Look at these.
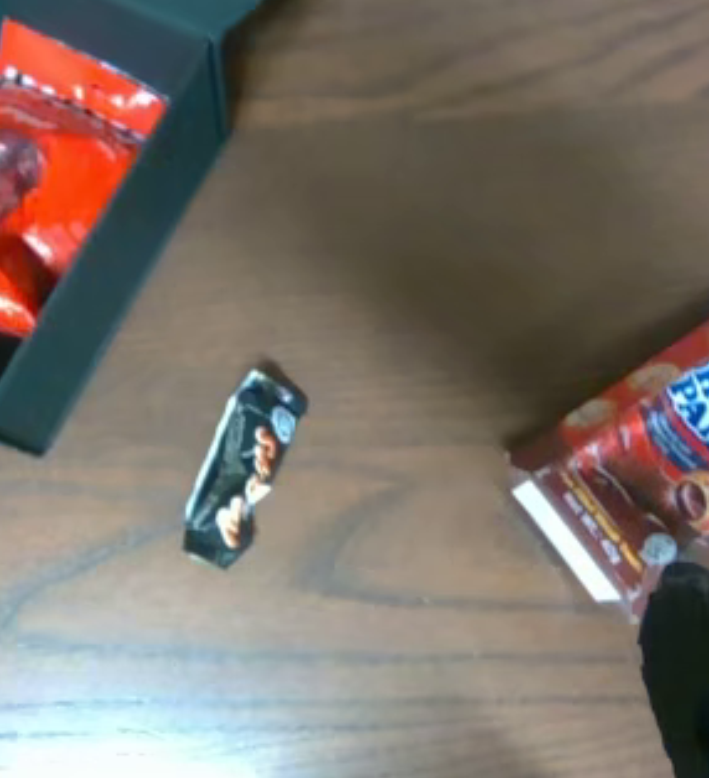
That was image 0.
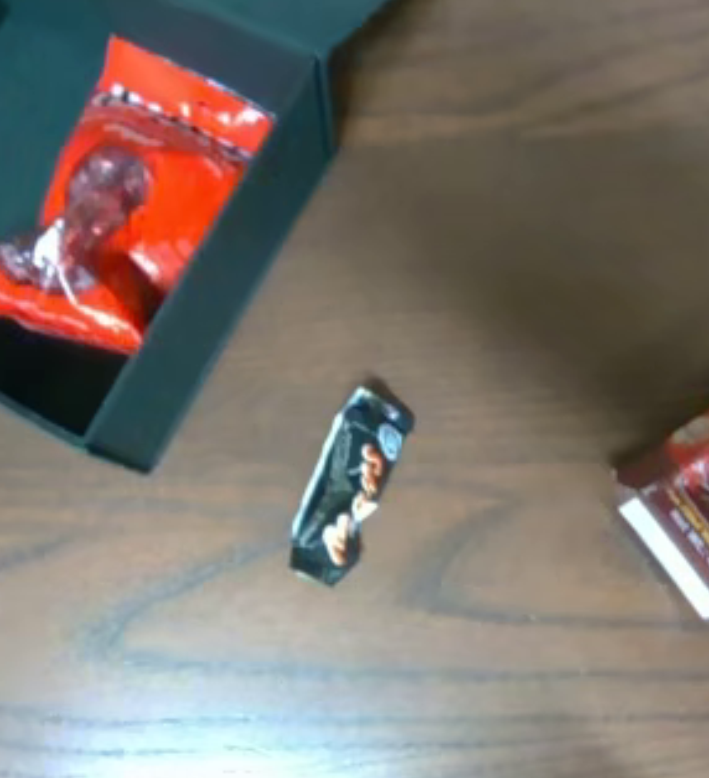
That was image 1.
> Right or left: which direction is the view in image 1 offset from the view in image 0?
Left
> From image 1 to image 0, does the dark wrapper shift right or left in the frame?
Left
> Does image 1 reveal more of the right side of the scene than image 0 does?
No
